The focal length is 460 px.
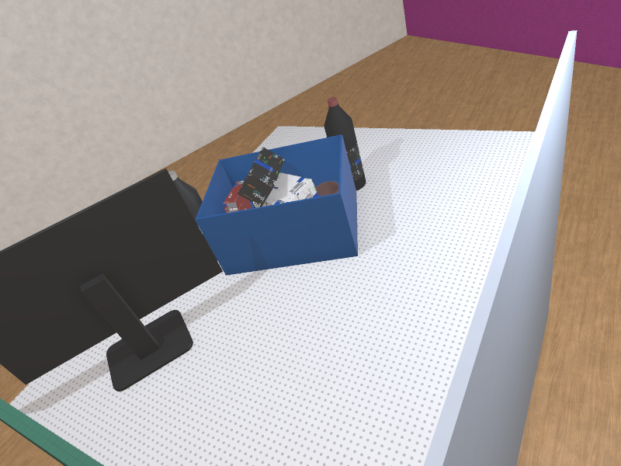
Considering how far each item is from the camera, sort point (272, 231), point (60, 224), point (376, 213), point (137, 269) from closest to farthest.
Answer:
point (60, 224) < point (137, 269) < point (272, 231) < point (376, 213)

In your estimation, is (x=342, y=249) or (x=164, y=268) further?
(x=342, y=249)

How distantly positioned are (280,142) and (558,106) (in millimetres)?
1083

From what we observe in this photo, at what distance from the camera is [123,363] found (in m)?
1.200

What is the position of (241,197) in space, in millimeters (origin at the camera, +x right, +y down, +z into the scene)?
(-212, -108, 1402)

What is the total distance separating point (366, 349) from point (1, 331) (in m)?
0.809

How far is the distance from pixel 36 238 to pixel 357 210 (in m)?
0.868

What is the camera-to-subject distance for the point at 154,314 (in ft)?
4.347

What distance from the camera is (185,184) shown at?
1.298 meters

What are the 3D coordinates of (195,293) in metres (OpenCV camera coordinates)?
(-0.338, 0.179, 1.344)

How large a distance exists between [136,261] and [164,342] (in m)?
0.262

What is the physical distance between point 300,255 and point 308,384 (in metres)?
0.390

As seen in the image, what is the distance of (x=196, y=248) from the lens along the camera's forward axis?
1.146 metres

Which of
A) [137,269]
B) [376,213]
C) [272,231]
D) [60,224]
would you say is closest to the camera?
[60,224]

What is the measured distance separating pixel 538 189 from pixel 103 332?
1066 mm

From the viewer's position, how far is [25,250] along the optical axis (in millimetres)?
949

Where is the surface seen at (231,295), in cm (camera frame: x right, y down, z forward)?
(-22.3, 17.7, 129.8)

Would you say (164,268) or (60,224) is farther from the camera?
(164,268)

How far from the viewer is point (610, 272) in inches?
83.39

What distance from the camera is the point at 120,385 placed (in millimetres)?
1145

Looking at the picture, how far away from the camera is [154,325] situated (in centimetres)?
127.7

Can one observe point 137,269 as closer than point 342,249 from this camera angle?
Yes

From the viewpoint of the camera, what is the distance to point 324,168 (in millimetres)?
1449
